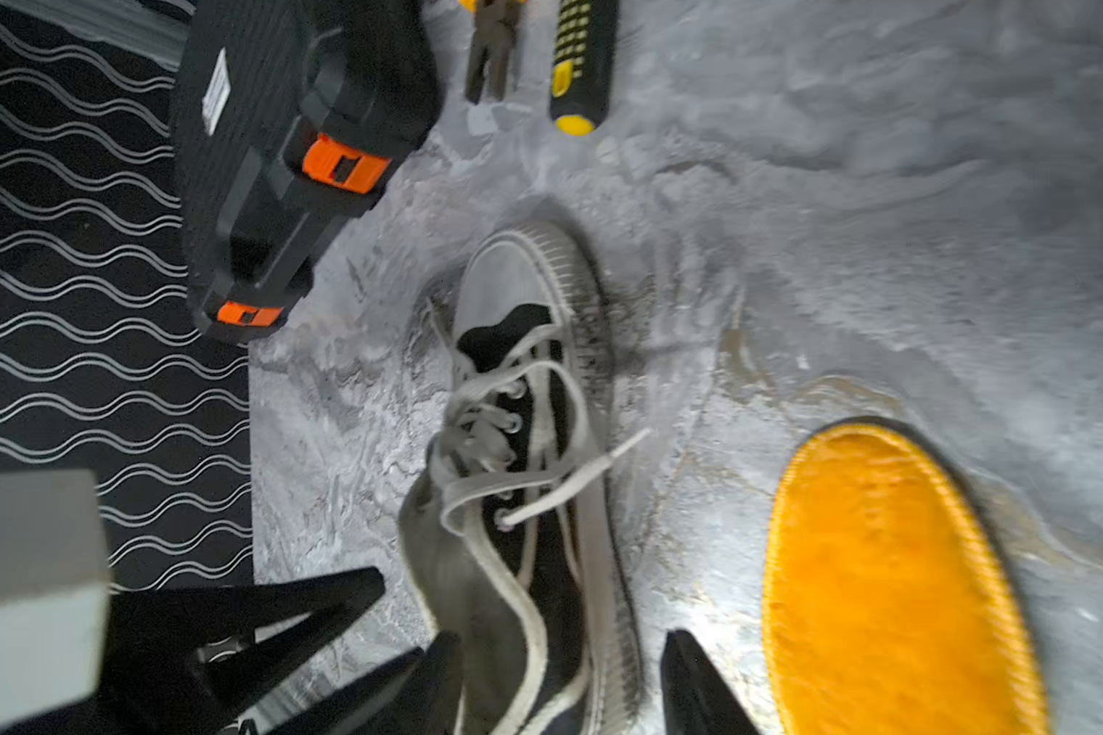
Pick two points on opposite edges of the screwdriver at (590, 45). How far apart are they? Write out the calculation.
Real span ≈ 2.8 cm
Opposite edges: (556, 42), (614, 48)
Apparent span = √((614 − 556)² + (48 − 42)²) = 58 px
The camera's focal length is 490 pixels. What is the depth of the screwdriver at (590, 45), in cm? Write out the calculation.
Depth = focal length × real span ÷ apparent span = 490 × 2.8 ÷ 58 = 23.7 cm
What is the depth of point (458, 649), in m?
0.09
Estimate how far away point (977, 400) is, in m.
0.16
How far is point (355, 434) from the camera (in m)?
0.42
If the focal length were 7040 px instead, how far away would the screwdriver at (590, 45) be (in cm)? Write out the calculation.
Depth = focal length × real span ÷ apparent span = 7040 × 2.8 ÷ 58 = 339.9 cm
